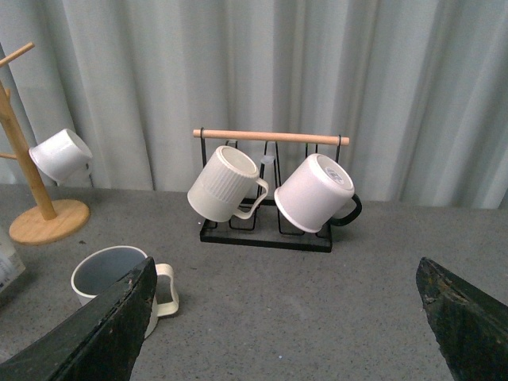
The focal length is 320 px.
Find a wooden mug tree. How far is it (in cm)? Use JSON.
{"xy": [51, 221], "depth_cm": 58.6}
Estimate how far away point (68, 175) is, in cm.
54.5
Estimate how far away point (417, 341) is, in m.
0.387
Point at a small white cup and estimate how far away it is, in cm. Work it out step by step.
Location: (60, 155)
Edge pixels: (40, 169), (81, 139)
Apparent size = sqrt((81 - 40)^2 + (169 - 139)^2) = 51 px
True size: about 8.4 cm
Depth = focal length * true size / apparent size = 320 * 8.4 / 51 = 52.7 cm
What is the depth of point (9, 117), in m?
0.482
